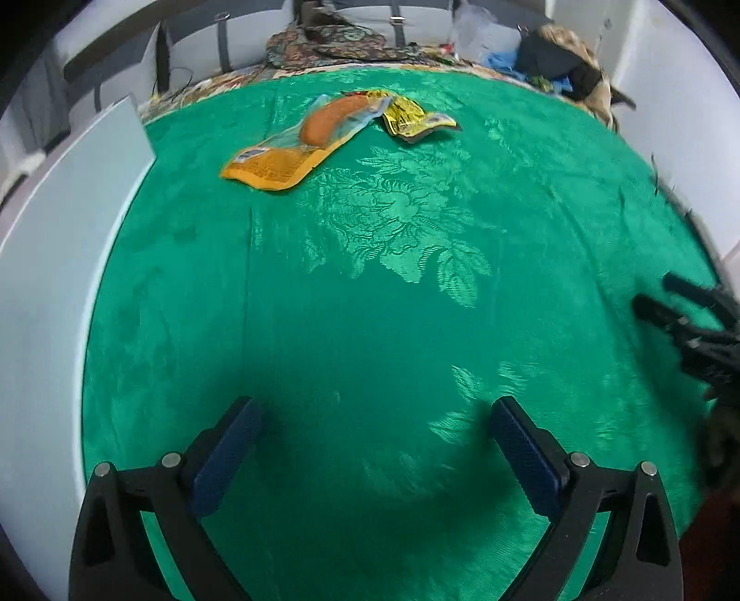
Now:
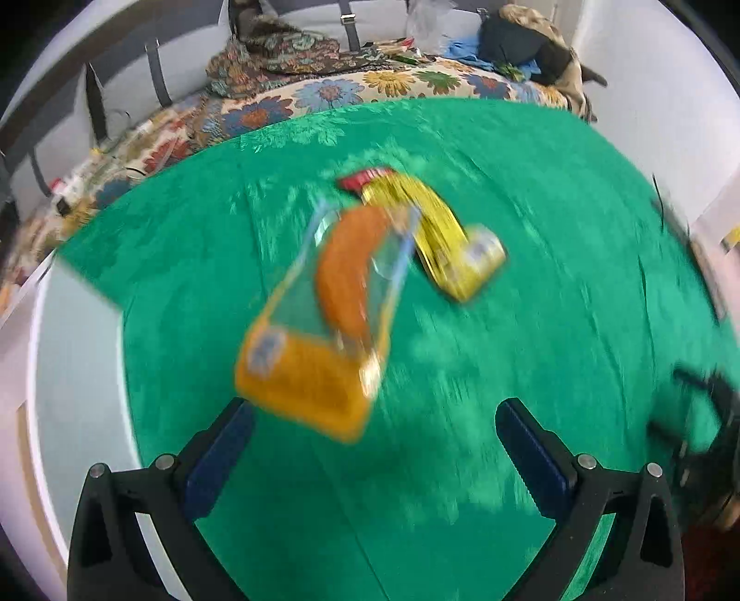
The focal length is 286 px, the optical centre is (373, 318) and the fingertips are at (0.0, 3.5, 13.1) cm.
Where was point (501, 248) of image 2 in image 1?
[454, 123]
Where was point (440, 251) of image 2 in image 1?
[401, 118]
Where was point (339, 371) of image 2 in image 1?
[298, 156]
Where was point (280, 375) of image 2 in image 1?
[253, 162]
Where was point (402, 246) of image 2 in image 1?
[372, 113]
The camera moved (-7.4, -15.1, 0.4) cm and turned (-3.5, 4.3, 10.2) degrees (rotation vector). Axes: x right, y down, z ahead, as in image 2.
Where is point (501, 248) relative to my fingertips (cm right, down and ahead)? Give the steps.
Match in image 1: (454, 123)
Lens distortion: too large to triangulate
Depth by eye: about 20.1 cm
Right of the camera: about 9.9 cm
Down from the camera: about -5.4 cm
From the fingertips = (right, down, depth) - fingertips = (9.9, -5.4, 20.1) - (0.0, 3.5, 13.1) = (9.9, -8.9, 7.0) cm
Between the fingers? no
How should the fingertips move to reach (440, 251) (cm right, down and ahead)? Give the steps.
Match in image 1: (401, 118)
Lens distortion: too large to triangulate
Depth by eye: about 20.4 cm
Right of the camera: about 4.9 cm
Down from the camera: about -4.9 cm
From the fingertips = (right, down, depth) - fingertips = (4.9, -4.9, 20.4) - (0.0, 3.5, 13.1) = (4.9, -8.4, 7.3) cm
Between the fingers? no
